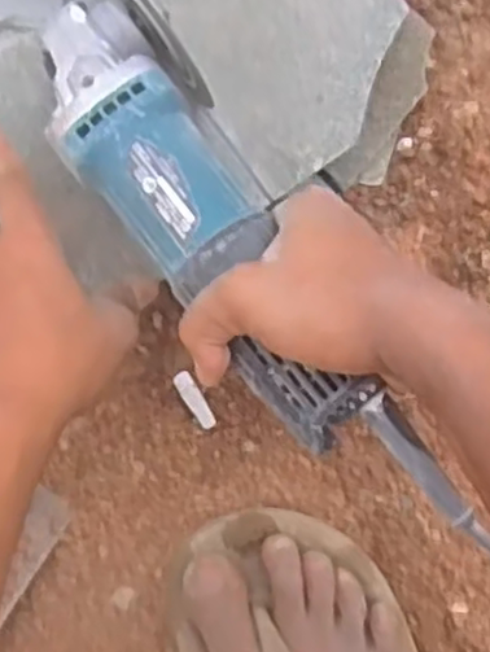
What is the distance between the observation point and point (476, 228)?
0.54m

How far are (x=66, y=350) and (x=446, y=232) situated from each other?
0.26m

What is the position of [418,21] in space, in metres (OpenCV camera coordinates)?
(0.103, -0.181, 0.524)

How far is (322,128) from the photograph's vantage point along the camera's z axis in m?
0.50

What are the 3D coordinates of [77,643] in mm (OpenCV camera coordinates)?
(-104, 197, 560)

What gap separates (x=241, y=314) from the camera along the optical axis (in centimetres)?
36.9

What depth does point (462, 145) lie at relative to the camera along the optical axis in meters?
0.54

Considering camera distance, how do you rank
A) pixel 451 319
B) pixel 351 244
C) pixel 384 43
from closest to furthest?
pixel 451 319 → pixel 351 244 → pixel 384 43

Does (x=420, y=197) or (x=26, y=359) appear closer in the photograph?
(x=26, y=359)

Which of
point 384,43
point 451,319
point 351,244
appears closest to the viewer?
point 451,319

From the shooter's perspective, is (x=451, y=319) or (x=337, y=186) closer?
(x=451, y=319)

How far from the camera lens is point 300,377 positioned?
392 mm

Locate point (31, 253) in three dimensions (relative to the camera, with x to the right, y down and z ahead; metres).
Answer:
(-0.100, -0.034, 0.420)

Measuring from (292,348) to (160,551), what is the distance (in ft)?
0.73

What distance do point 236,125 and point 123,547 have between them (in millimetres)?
258

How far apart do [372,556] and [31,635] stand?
0.22 metres

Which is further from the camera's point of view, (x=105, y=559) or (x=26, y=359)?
(x=105, y=559)

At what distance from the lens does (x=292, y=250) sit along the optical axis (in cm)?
37.8

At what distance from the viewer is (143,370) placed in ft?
1.80

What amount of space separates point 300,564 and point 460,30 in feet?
1.11

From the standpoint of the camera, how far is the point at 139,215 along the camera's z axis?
0.41m

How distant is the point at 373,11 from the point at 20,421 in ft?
1.00

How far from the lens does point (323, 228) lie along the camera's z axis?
0.39 meters
